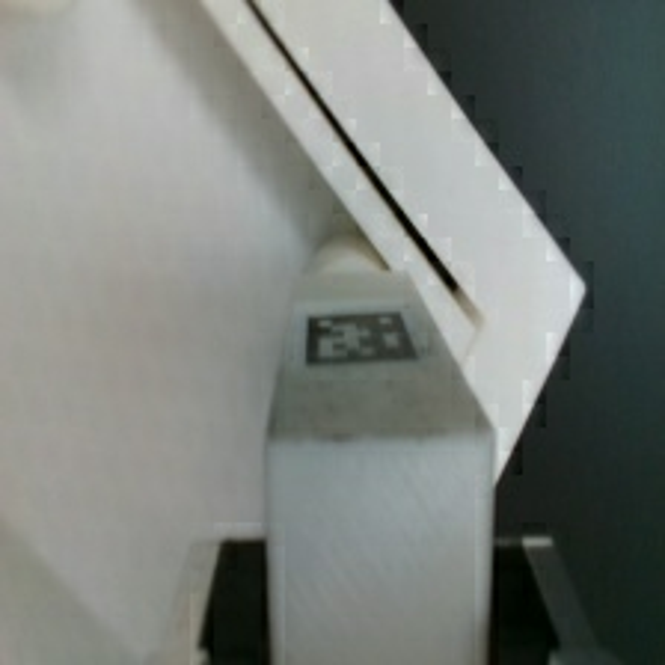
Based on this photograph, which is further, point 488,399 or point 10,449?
point 10,449

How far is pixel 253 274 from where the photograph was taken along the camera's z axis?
0.152 m

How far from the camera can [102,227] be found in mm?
149

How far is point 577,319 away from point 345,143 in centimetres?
8.9

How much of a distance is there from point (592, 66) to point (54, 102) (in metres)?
0.166

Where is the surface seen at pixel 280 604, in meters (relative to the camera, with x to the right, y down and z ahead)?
(-0.008, 0.021, 0.065)

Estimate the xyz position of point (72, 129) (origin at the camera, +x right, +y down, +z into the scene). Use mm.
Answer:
(-81, -34, 145)

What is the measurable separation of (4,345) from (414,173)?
0.443 ft

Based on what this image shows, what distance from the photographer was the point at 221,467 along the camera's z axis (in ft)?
0.526

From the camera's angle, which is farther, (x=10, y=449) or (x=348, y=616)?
(x=10, y=449)

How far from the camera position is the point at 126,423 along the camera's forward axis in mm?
157

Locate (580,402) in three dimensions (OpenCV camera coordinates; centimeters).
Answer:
(8.4, 1.5, 16.3)

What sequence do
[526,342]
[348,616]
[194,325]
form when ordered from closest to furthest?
[348,616] < [526,342] < [194,325]

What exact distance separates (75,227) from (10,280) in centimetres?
2.4

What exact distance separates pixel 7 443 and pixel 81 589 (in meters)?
0.037

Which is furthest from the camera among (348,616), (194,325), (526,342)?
(194,325)

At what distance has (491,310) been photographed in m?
0.129

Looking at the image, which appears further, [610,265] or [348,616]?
[610,265]

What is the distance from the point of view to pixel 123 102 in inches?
5.67

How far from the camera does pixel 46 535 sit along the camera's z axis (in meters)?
0.162

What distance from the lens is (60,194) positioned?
0.147 metres

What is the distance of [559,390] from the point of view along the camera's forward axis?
162 millimetres

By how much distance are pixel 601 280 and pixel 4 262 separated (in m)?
0.194
